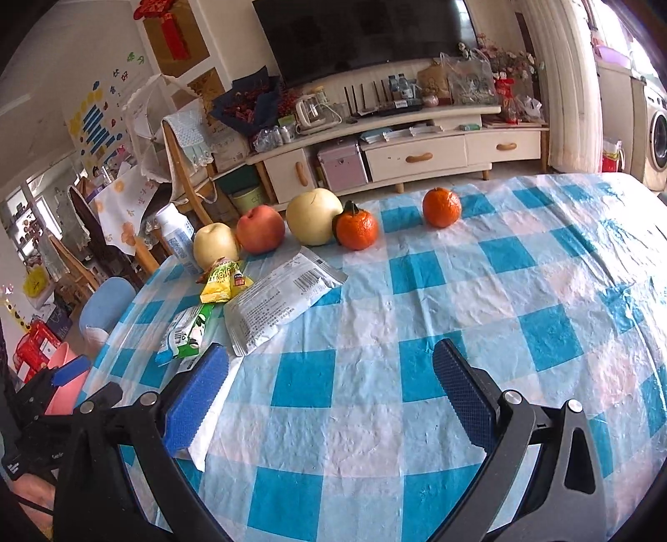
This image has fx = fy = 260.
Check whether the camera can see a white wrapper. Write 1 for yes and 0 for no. 1
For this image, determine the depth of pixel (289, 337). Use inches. 9.9 in
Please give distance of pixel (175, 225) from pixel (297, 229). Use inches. 8.2 in
